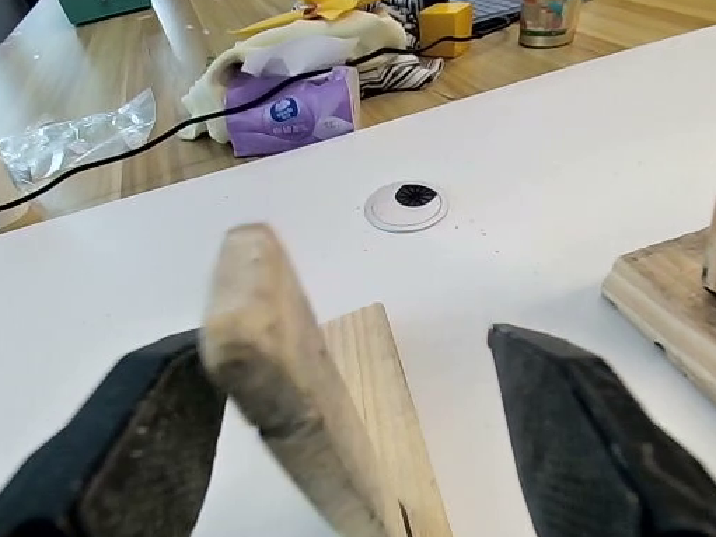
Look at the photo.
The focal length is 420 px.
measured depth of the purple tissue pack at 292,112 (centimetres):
39.4
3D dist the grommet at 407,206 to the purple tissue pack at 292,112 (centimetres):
16.3
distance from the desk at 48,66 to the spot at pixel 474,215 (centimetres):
77.6
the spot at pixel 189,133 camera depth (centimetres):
45.4
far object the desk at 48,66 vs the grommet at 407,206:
desk
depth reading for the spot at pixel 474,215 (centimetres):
28.9
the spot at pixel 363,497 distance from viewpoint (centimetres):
7.7
